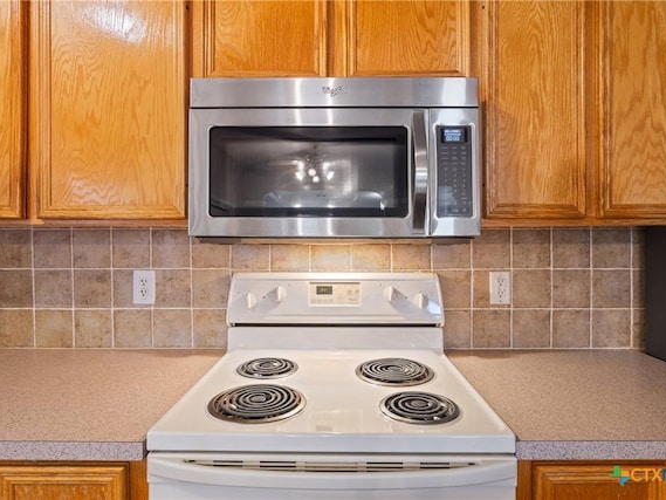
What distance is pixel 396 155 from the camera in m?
1.19

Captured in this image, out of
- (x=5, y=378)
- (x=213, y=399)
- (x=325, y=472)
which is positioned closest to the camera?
(x=325, y=472)

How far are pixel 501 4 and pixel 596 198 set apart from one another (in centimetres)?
64

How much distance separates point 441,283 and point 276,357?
66 centimetres

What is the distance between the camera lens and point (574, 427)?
94cm

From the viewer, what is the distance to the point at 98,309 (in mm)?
1586

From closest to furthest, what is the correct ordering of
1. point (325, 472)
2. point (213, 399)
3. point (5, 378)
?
point (325, 472)
point (213, 399)
point (5, 378)

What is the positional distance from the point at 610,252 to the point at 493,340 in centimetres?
54

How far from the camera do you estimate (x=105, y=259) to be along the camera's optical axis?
1.58 metres

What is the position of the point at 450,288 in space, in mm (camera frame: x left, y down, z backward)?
(-436, 144, -1560)

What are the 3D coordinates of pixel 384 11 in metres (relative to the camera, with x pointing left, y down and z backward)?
(-0.15, -0.71, -1.24)

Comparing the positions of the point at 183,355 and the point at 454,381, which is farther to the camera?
the point at 183,355

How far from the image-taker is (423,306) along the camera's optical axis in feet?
4.82

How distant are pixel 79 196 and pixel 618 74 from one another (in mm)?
1641

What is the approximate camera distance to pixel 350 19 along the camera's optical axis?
125cm

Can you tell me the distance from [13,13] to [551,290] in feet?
6.53

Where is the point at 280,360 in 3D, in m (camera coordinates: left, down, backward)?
(0.17, 0.36, -1.38)

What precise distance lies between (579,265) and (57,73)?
1.86 metres

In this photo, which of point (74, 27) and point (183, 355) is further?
point (183, 355)

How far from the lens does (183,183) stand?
1.25 meters

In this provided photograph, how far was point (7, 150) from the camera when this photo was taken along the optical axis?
125 centimetres

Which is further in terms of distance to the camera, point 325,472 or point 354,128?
point 354,128

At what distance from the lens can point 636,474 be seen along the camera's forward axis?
0.90m
